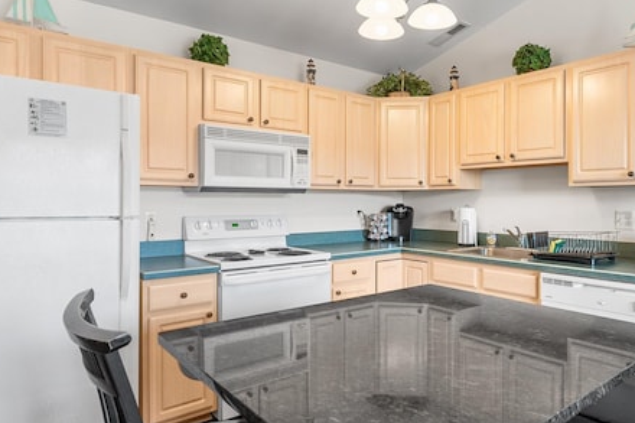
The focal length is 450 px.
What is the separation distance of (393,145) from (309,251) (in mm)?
1183

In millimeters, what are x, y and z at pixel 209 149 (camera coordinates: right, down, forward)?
(-657, -392, 2874)

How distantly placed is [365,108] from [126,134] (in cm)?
195

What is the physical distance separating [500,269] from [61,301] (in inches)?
91.6

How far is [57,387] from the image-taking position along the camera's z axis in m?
2.09

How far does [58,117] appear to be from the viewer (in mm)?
2058

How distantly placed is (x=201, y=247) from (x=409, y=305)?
6.59ft

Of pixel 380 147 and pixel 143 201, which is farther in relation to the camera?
pixel 380 147

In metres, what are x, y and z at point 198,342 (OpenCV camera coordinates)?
(-0.29, 0.33, 1.18)

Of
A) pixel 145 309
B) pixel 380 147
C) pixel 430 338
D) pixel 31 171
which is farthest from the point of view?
pixel 380 147

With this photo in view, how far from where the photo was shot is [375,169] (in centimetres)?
366

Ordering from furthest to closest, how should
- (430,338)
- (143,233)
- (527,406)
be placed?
(143,233), (430,338), (527,406)

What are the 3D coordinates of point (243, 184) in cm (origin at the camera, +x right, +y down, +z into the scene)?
(-48, -19, 302)

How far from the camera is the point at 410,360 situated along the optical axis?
1036mm

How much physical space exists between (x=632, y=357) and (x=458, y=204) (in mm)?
2833

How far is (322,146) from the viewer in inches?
133

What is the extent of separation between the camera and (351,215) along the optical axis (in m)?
3.98

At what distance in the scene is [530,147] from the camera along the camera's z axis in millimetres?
2846

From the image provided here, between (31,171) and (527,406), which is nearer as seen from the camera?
(527,406)

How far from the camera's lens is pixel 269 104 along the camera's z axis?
10.3 feet

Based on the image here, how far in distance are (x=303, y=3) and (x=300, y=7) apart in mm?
47

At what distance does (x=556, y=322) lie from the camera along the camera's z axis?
4.22ft

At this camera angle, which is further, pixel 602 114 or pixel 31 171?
pixel 602 114
